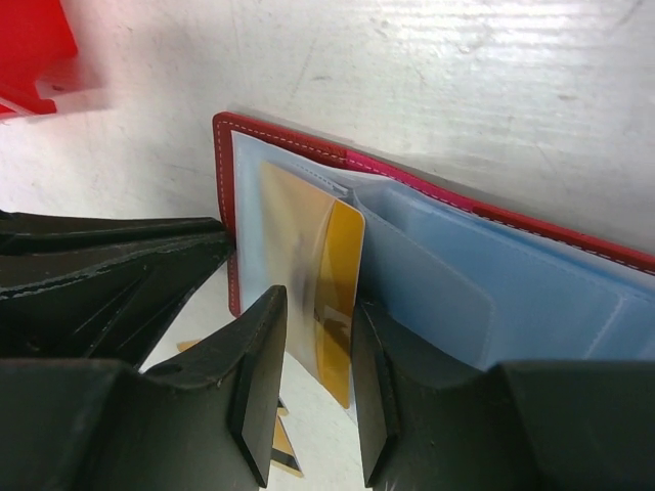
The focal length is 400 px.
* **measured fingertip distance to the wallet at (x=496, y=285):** 0.063 meters.
